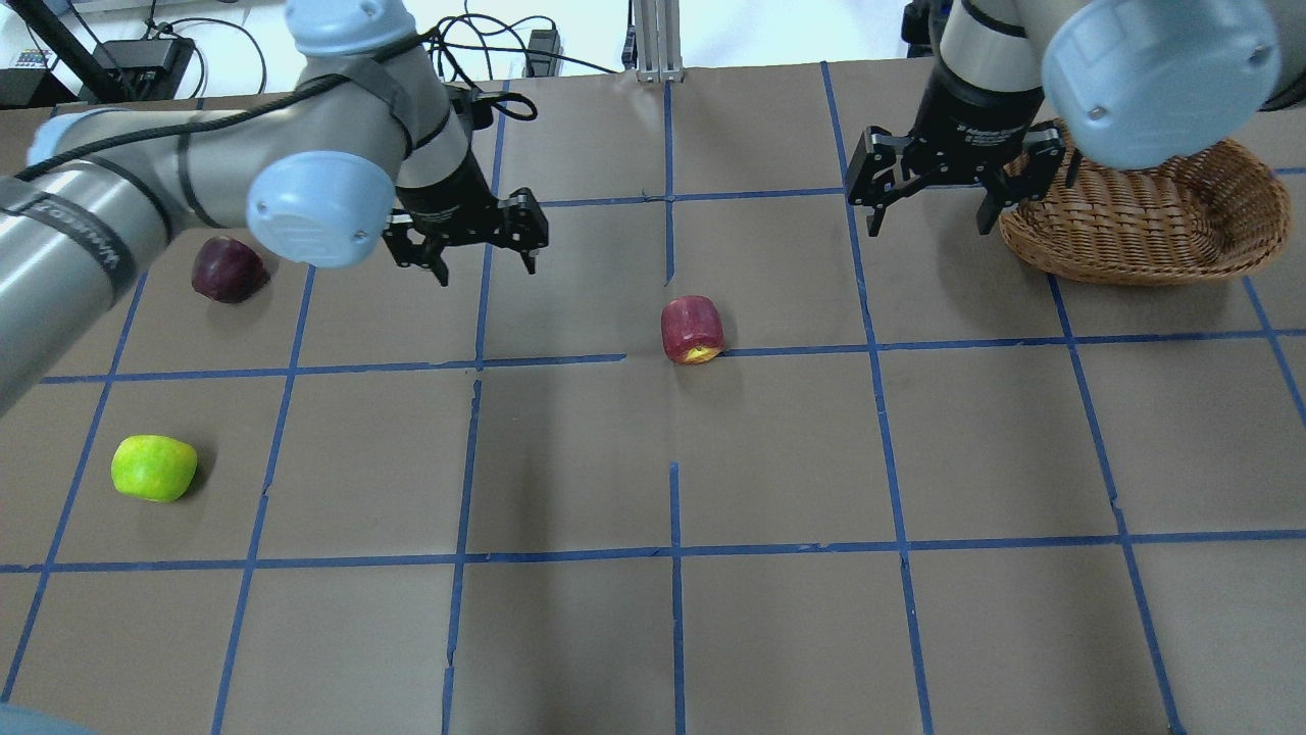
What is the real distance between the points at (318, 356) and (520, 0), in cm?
77.0
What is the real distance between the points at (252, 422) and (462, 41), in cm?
74.1
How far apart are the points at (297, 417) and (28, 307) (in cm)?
54.7
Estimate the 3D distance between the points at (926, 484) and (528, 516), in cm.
45.1
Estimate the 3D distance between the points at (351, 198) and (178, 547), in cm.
62.1
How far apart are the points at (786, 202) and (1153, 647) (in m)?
0.651
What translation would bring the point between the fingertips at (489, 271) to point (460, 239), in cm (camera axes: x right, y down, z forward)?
-1.1, -2.1, -6.6
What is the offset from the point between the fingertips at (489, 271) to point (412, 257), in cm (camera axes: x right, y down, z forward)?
-6.5, -0.7, -4.1
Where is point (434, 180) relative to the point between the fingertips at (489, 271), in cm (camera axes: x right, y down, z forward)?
-0.4, -5.0, -17.1
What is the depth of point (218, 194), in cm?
43.7
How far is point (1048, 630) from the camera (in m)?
0.737
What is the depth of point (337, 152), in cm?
42.4
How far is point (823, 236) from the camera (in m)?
0.944
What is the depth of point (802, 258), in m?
0.933
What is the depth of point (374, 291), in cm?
94.6
